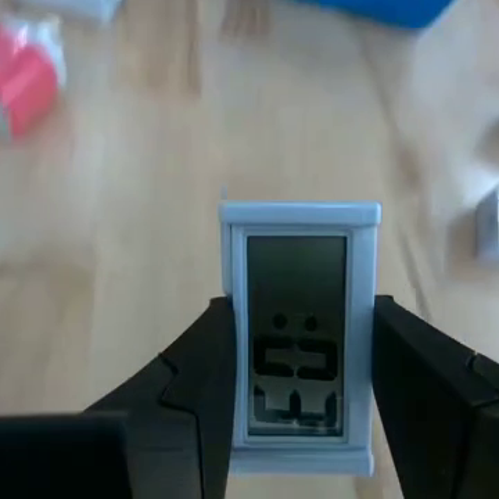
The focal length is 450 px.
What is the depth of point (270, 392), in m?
0.108
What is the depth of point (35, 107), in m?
0.181
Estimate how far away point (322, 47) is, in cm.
26.0
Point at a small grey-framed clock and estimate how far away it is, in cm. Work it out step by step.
Pixel: (297, 244)
Endpoints: (297, 471), (300, 202)
Apparent size = √((300 - 297)² + (471 - 202)²) = 269 px
True size ≈ 6.3 cm
Distance from the camera = focal length · true size / apparent size = 450 · 6.3 / 269 = 10.5 cm
